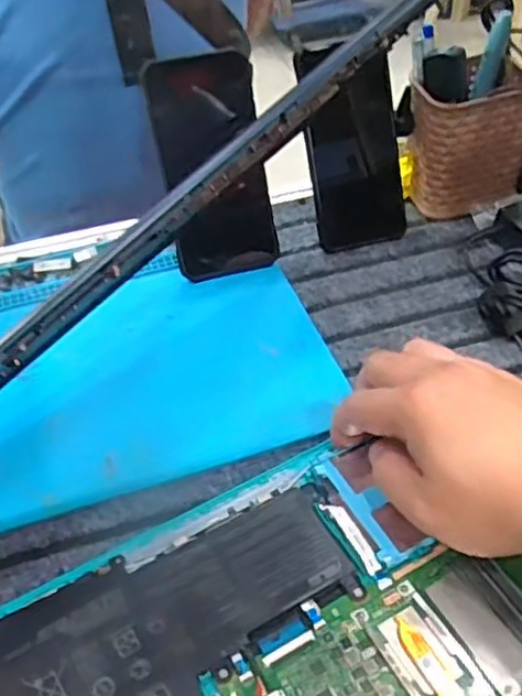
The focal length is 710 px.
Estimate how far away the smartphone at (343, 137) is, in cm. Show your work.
Edge pixels: (329, 46), (357, 247)
Physical size parallel to the image plane ~ 16.2 cm
Size in the image = sqrt((357 - 329)**2 + (247 - 46)**2) = 203 px
Distance = focal length * physical size / size in the image = 710 * 16.2 / 203 = 56.7 cm
